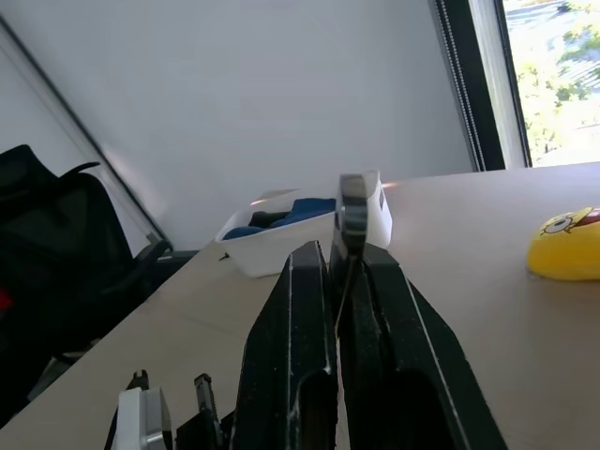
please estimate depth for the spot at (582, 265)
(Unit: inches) It's 11.9 inches away.
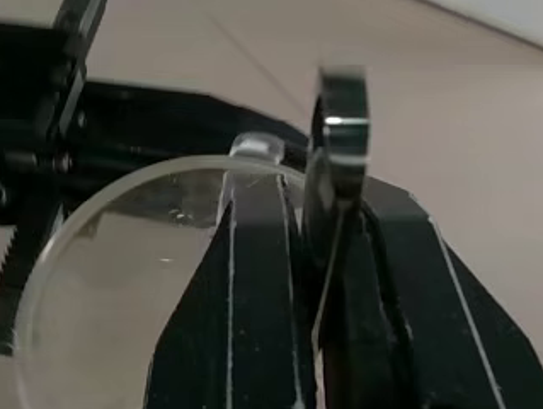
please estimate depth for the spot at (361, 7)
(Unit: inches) It's 17.1 inches away.
